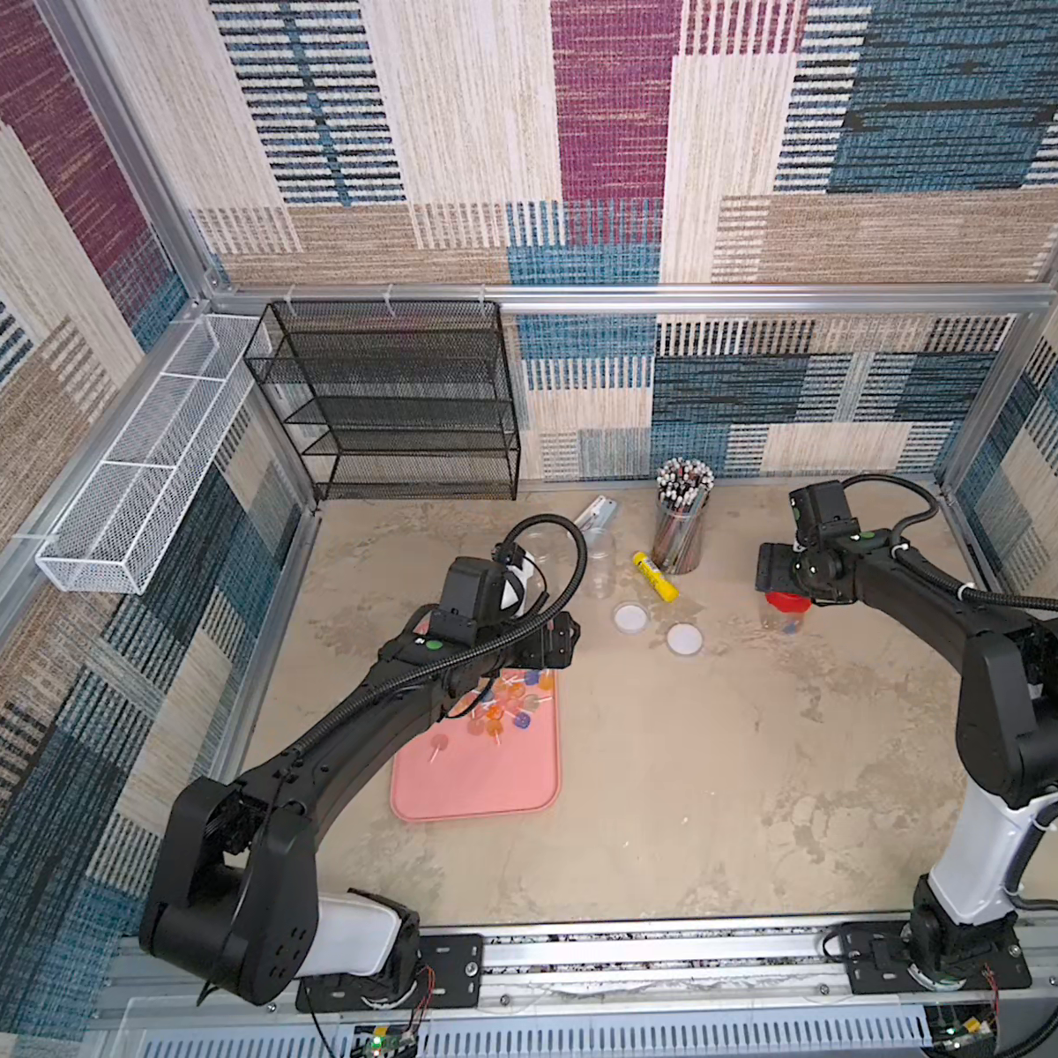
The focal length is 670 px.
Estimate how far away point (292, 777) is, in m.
0.467
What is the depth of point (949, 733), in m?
0.929
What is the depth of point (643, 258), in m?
0.941
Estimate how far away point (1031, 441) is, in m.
1.042
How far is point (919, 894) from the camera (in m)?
0.698
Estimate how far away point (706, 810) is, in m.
0.869
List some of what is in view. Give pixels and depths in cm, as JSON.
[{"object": "translucent white jar lid", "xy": [631, 619], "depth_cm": 104.6}, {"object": "black wire shelf rack", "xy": [380, 399], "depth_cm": 112.6}, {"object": "white wire mesh basket", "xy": [108, 540], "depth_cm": 71.2}]
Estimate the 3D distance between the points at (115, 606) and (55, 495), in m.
0.157
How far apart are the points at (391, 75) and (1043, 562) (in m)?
1.100
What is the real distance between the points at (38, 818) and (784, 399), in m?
1.130
